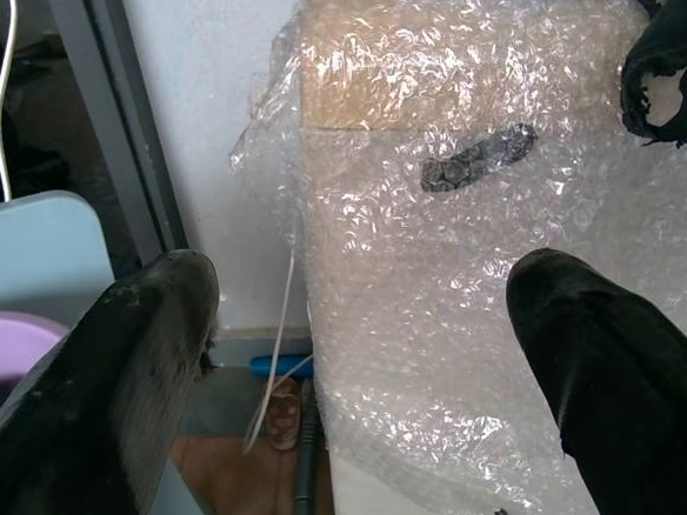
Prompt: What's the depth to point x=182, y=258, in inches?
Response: 3.7in.

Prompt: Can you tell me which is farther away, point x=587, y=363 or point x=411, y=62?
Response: Point x=411, y=62.

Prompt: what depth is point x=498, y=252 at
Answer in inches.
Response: 9.7in.

